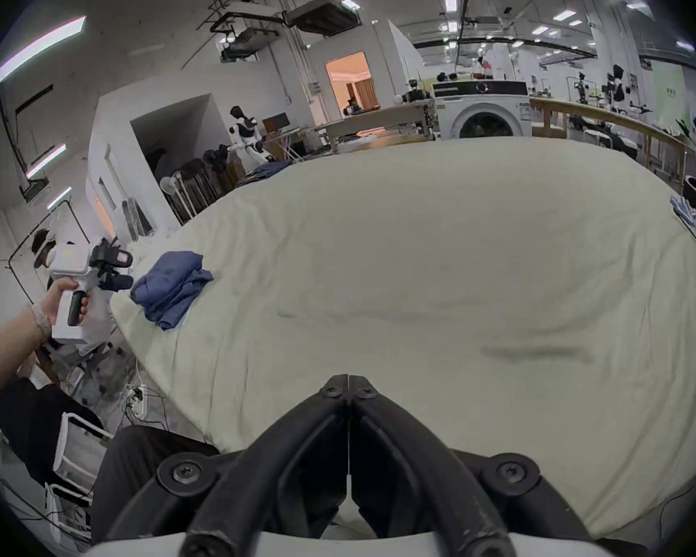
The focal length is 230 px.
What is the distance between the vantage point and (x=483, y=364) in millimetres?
161

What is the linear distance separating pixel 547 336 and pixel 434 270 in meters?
0.144

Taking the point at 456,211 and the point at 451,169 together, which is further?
the point at 451,169

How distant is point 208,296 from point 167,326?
96 millimetres

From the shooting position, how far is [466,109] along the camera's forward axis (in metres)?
1.005

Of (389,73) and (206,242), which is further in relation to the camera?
(389,73)

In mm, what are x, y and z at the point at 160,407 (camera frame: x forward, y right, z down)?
(845, -980, 681)

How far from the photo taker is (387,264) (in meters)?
0.292

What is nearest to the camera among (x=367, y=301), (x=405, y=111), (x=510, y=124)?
(x=367, y=301)

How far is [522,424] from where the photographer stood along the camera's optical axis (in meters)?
0.114

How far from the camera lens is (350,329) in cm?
23.1

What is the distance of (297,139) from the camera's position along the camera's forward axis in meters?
5.014

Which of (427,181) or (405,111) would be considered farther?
(405,111)

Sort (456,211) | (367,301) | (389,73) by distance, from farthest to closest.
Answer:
(389,73) → (456,211) → (367,301)

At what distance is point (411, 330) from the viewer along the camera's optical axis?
209 mm

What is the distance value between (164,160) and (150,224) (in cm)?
274.8

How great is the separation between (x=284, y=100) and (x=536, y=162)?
259.28 inches

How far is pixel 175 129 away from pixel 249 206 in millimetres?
6328

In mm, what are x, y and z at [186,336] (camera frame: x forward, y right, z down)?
(295, -244, 89)

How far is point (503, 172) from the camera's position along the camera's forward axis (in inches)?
17.22

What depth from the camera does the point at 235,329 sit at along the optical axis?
0.278 metres

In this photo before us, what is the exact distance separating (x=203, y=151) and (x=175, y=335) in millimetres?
6054

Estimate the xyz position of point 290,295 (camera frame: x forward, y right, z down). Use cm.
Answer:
(29.9, -7.5, 2.2)
